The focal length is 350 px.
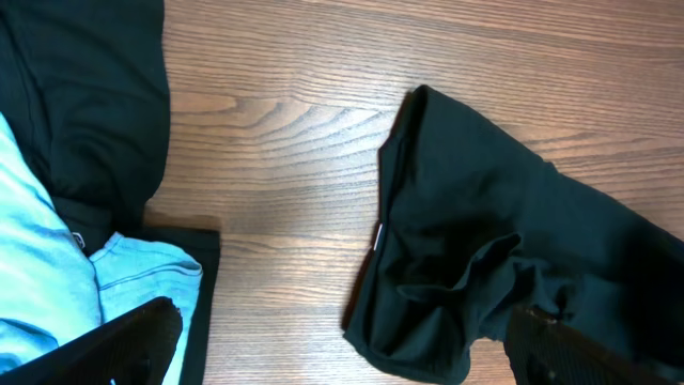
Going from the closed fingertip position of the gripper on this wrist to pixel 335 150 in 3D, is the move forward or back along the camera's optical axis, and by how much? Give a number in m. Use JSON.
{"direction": "forward", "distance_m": 0.231}

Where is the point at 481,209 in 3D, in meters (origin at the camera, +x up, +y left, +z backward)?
(-0.016, -0.142, -0.356)

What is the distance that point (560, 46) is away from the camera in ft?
1.16

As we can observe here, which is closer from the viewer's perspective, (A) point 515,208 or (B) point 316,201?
(B) point 316,201

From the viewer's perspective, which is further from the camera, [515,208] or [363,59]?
[515,208]

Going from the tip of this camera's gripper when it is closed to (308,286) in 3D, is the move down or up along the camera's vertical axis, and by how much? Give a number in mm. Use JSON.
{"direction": "down", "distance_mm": 56}

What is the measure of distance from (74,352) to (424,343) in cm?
32.9

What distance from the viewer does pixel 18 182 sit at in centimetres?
25.5

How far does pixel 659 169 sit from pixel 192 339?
53.2 centimetres

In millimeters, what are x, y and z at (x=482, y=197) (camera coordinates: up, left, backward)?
(-4, -142, -355)

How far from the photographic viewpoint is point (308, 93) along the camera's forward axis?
0.32 meters

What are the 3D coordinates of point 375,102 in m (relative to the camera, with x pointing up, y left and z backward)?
(0.086, -0.030, -0.328)

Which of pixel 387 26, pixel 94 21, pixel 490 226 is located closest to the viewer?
pixel 94 21

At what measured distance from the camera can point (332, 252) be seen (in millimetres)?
338

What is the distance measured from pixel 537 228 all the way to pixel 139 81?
0.40 metres

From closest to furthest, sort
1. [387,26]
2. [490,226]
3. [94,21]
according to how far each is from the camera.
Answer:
[94,21] < [387,26] < [490,226]

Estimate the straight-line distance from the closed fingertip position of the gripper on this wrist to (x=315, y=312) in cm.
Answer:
26.2

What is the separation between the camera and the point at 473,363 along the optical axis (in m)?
0.38

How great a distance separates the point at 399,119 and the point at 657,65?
30.2 cm

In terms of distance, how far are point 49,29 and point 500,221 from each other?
0.42 metres

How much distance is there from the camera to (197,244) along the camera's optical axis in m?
0.30

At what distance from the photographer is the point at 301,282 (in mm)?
336

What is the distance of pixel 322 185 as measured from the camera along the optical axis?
0.33 m

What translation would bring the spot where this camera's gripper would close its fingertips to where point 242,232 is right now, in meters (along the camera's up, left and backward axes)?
(-0.002, 0.092, -0.225)

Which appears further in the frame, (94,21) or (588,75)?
(588,75)

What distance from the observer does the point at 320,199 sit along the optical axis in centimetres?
32.9

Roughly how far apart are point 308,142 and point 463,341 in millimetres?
240
